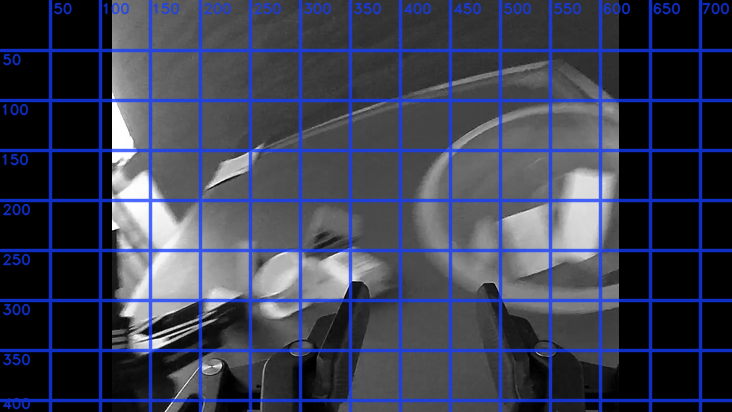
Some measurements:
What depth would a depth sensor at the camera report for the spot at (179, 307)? 334 mm
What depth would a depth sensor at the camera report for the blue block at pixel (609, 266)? 127 mm
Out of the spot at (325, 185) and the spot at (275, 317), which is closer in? the spot at (275, 317)
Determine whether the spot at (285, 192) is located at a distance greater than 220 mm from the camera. yes
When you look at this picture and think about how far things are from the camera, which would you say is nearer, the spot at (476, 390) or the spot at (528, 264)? the spot at (476, 390)
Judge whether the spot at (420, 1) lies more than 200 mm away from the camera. yes
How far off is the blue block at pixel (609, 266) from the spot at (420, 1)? 550 mm
